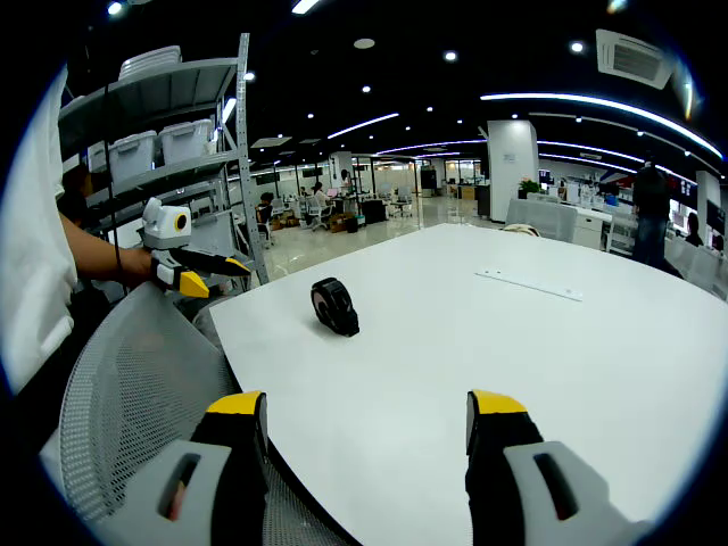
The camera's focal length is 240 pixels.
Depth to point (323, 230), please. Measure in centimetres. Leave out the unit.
523

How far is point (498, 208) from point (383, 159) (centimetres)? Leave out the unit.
304

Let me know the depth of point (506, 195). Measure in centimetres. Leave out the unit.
438

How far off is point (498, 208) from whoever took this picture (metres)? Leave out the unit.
4.59

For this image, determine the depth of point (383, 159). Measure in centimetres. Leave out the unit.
553

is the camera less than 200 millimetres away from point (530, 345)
nope

